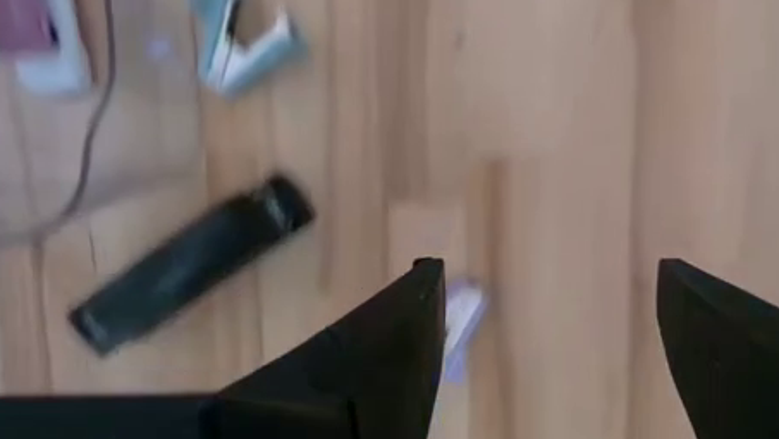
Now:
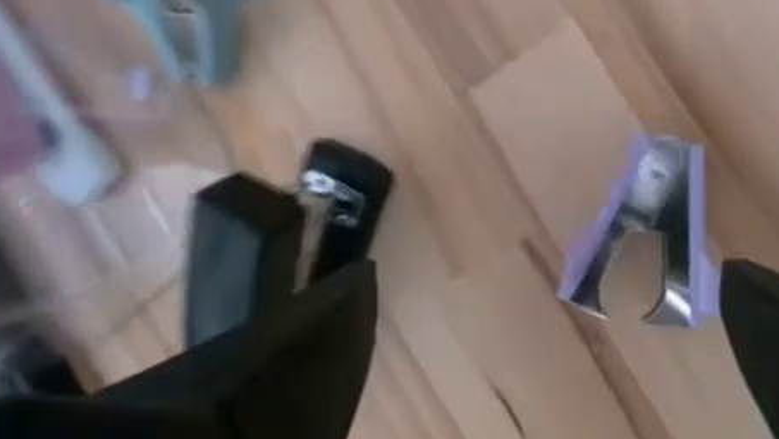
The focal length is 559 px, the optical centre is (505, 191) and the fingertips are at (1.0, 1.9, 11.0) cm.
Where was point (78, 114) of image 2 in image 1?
[79, 29]
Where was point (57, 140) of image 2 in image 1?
[58, 41]
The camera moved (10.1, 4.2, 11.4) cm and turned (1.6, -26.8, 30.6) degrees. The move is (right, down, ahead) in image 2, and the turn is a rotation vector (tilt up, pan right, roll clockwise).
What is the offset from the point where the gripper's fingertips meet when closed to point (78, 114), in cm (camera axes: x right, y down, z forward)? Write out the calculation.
In image 1: (79, 29)
Lens distortion: small
Without the rotation = (79, 29) rotated by (-1.6, 26.8, -30.6) degrees = (380, 206)
Parallax in x = 380 - 78 = 302 px
Pixels from centre = 380 - 505 = -125 px
Depth = (focal length × move right - pixels from centre × move ahead) / parallax = (559 × 10.1 - (-125) × 11.4) / 302 = (5645.9 - (-1425)) / 302 = 7070.9 / 302 = 23.4 cm
Right of the camera ≈ -18.1 cm
Down from the camera ≈ -3.3 cm
From the fingertips = (right, down, depth) - fingertips = (-18.1, -3.3, 23.4) - (1.0, 1.9, 11.0) = (-19.1, -5.2, 12.4) cm
Would closing now pinch that exact spot? no
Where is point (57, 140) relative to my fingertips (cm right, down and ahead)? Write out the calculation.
In image 1: (58, 41)
Lens distortion: small
Without the rotation = (58, 41) rotated by (-1.6, 26.8, -30.6) degrees = (373, 222)
Parallax in x = 373 - 57 = 316 px
Pixels from centre = 373 - 505 = -132 px
Depth = (focal length × move right - pixels from centre × move ahead) / parallax = (559 × 10.1 - (-132) × 11.4) / 316 = (5645.9 - (-1504.8)) / 316 = 7150.7 / 316 = 22.6 cm
Right of the camera ≈ -18.4 cm
Down from the camera ≈ -2.1 cm
From the fingertips = (right, down, depth) - fingertips = (-18.4, -2.1, 22.6) - (1.0, 1.9, 11.0) = (-19.4, -4.0, 11.6) cm
Would closing now pinch that exact spot? no
